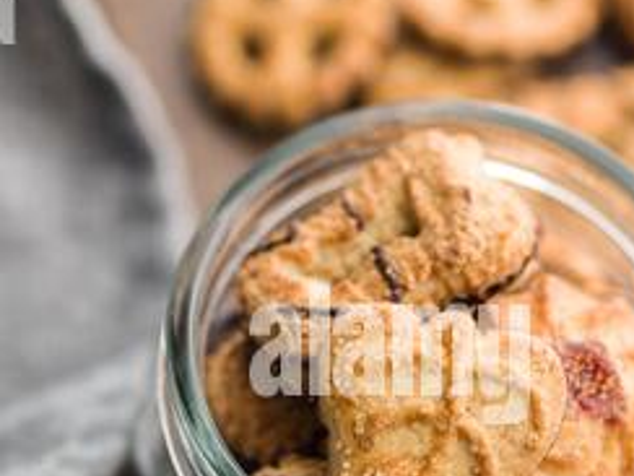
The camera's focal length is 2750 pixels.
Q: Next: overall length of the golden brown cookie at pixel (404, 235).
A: 5.1 cm
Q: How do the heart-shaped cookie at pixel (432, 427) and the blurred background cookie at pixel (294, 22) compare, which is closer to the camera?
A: The heart-shaped cookie
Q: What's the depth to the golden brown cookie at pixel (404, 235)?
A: 47.5 cm
